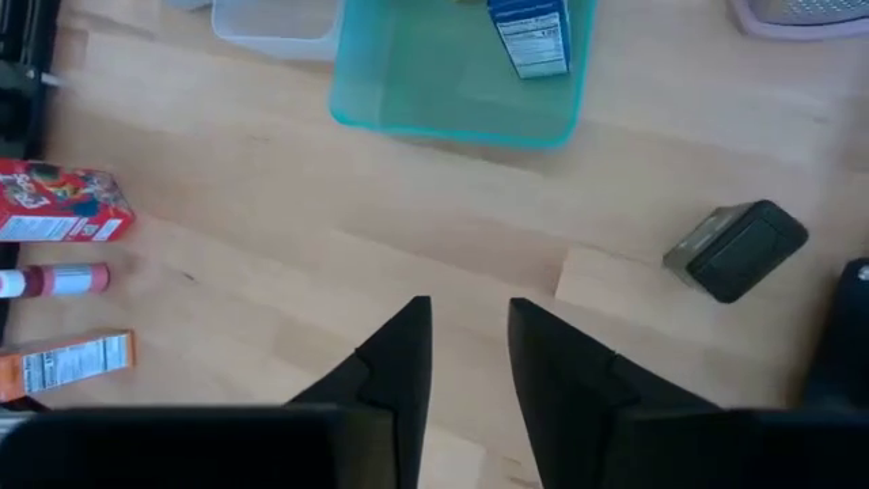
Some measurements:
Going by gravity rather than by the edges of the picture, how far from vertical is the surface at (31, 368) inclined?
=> roughly 2°
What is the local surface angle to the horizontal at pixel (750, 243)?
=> roughly 1°
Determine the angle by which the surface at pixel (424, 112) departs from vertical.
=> roughly 90°
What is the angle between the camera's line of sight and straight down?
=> roughly 19°
